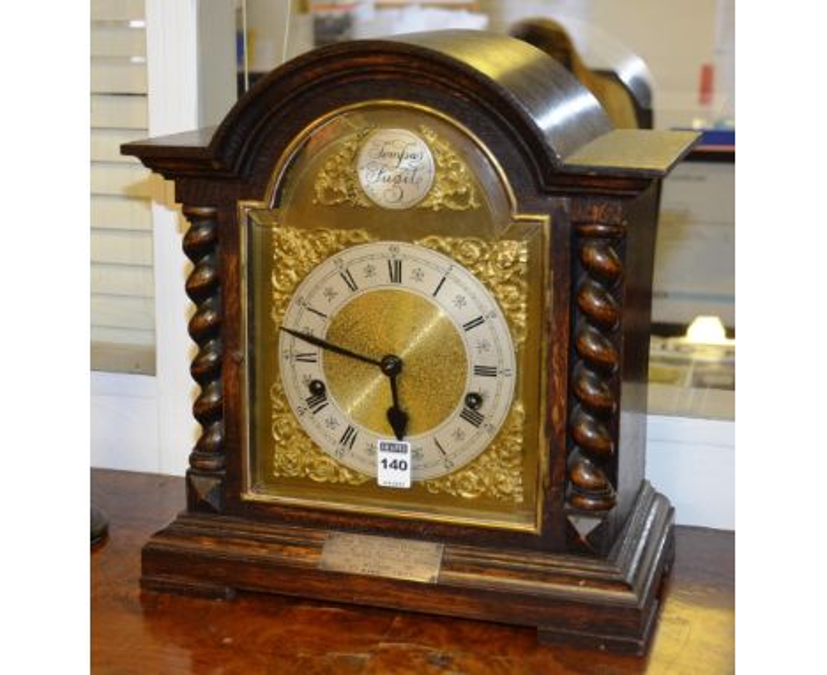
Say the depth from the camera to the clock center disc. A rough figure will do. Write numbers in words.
One hundred thirty-one centimetres.
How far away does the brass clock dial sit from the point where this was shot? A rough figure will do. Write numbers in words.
One hundred thirty-one centimetres.
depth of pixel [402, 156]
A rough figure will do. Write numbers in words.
One hundred twenty-eight centimetres.
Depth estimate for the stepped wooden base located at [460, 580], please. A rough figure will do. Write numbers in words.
One hundred thirty centimetres.
